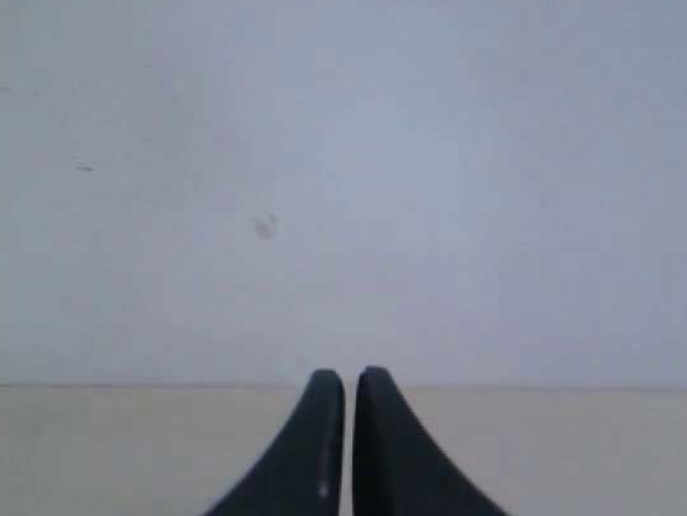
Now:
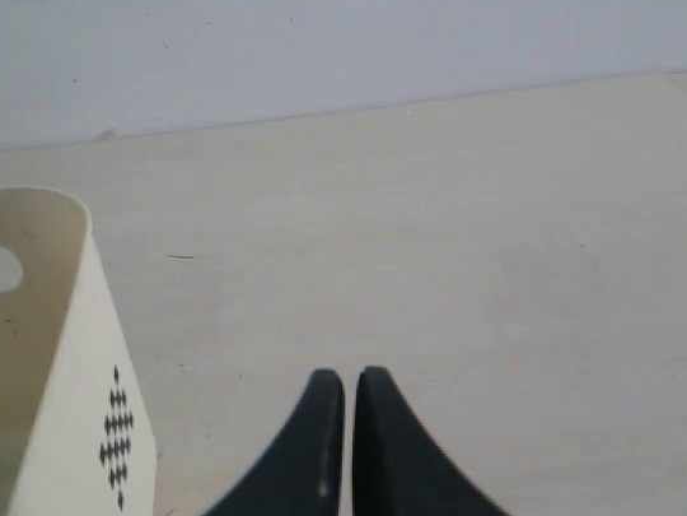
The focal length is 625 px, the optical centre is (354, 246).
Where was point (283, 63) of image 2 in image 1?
[516, 351]
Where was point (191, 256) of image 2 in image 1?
out of view
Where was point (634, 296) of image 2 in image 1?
out of view
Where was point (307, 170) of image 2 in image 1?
[536, 464]
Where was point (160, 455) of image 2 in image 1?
out of view
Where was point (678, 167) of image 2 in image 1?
out of view
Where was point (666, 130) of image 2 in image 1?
out of view
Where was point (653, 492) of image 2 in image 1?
out of view
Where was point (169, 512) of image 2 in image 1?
out of view
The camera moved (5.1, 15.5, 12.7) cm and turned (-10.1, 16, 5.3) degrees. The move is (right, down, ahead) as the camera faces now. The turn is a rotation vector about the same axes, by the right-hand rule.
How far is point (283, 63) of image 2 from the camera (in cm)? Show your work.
Match in image 1: (516, 351)
Lens distortion: small
Corrected for the turn = (516, 351) rotated by (10.1, -16, -5.3) degrees = (340, 231)
Disparity in y = 231 − 63 = 168 px
Pixels from centre = 231 − 246 = -15 px
Depth = (focal length × move down − pixels from centre × move ahead) / disparity = (625 × 15.5 − (-15) × 12.7) / 168 = (9687.5 − (-190.5)) / 168 = 9878 / 168 = 58.8 cm
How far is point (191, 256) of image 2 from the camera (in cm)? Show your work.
Match in image 1: out of view, so can't triangulate
Depth by eye ≈ 45.0 cm
